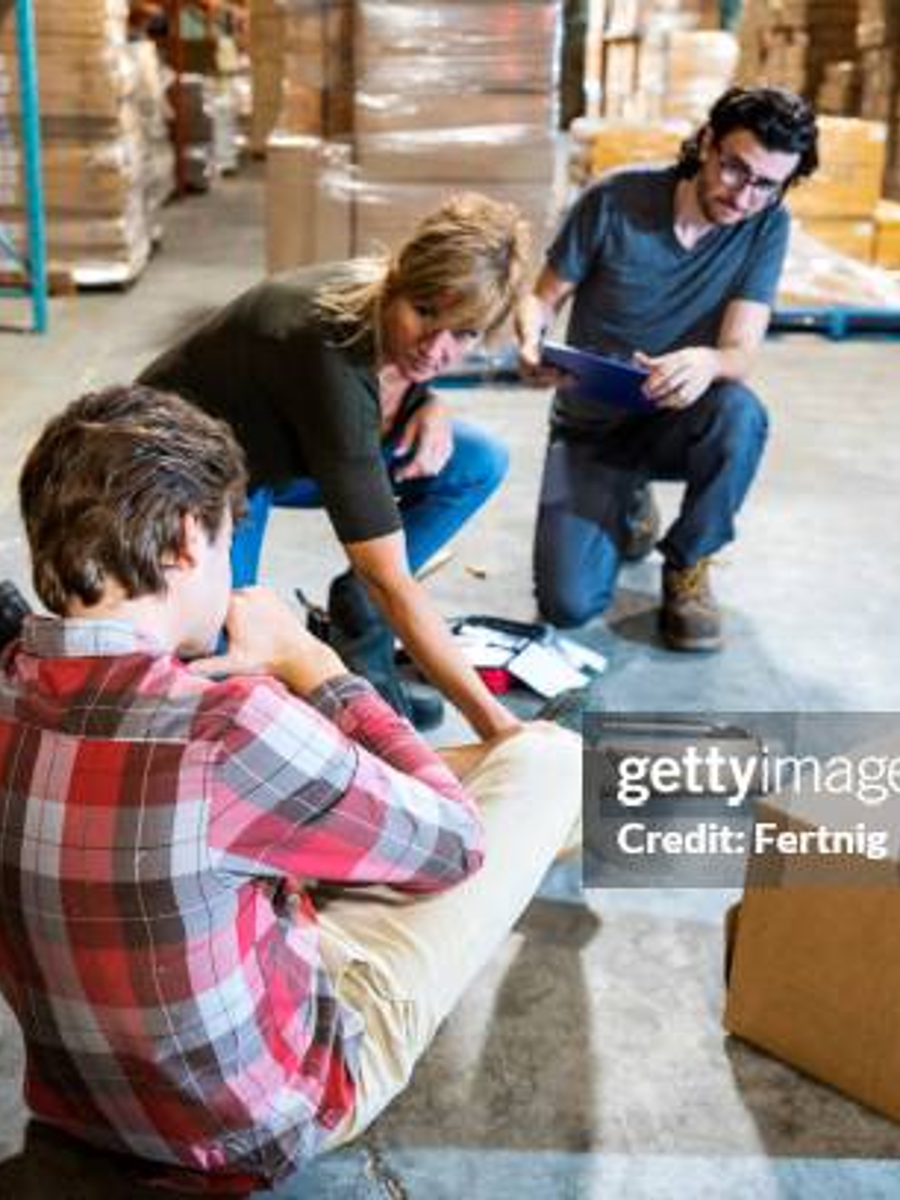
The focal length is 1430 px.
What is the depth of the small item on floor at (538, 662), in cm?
350.6
